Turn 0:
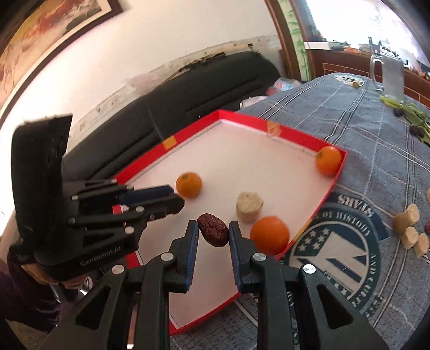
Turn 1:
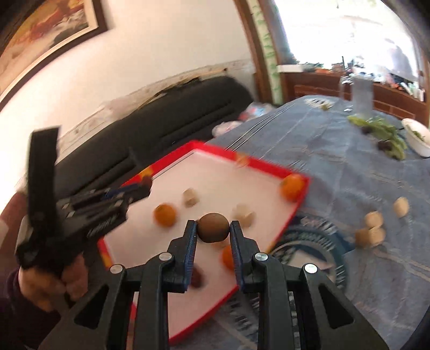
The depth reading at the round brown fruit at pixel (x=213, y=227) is eleven centimetres.
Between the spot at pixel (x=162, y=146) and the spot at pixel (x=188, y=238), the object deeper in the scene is the spot at pixel (x=162, y=146).
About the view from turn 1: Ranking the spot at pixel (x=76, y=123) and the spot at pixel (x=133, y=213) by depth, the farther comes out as the spot at pixel (x=76, y=123).
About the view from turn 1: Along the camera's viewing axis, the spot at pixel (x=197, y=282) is fourteen centimetres out.
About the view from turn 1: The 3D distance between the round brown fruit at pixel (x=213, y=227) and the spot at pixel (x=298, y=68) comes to one hundred twenty-seven centimetres.
